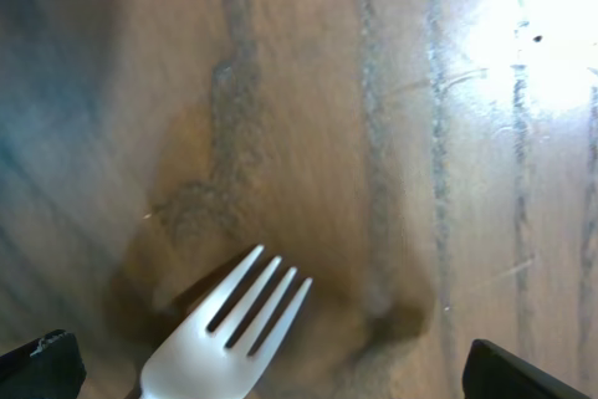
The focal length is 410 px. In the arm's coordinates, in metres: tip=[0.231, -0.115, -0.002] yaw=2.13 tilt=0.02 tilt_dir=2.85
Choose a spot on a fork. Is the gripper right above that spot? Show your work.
Fork: at (200, 374)
Spot straight below the gripper: (266, 339)
Gap right in the picture ~ -0.017 m
Gap up in the picture ~ -0.008 m
Picture right, in the arm's axes = (cos(yaw), sin(yaw)) = (cos(2.13), sin(2.13)) = (-0.531, 0.848)
Picture up, in the arm's axes = (-sin(yaw), cos(yaw)) = (-0.848, -0.531)
Move = gap right * picture right + gap up * picture up = -0.017 * (-0.531, 0.848) + (-0.008) * (-0.848, -0.531) = (0.016, -0.010) m
New position = tip + move = (0.231, -0.115) + (0.016, -0.010) = (0.247, -0.125) m
Distance to move = sqrt(0.016**2 + (-0.010)**2) = 0.019 m
Lined up (within 0.02 m)? 0.019 < 0.02, so yes
